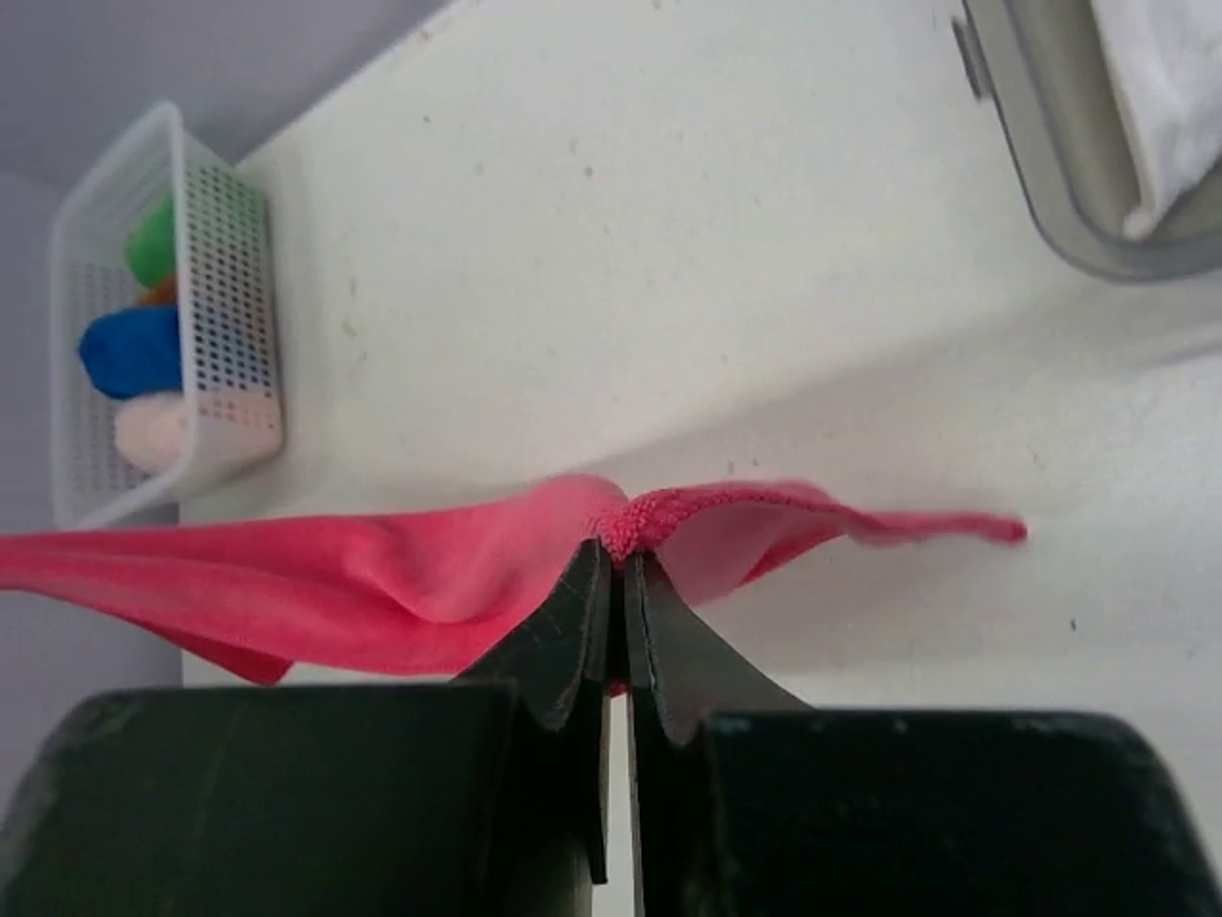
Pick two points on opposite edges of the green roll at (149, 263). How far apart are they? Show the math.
Physical size ≈ 6.7 cm
Edges: (148, 217), (151, 288)
Size in pixels = √((151 − 148)² + (288 − 217)²) = 71 px
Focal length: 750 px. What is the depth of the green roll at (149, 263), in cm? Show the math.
Distance = focal length × physical size ÷ size in pixels = 750 × 6.7 ÷ 71 = 70.8 cm
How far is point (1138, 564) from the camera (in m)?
0.32
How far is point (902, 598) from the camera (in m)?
0.37
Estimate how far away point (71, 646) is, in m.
0.71
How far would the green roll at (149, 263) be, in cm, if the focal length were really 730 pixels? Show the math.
Distance = focal length × physical size ÷ size in pixels = 730 × 6.7 ÷ 71 = 68.9 cm
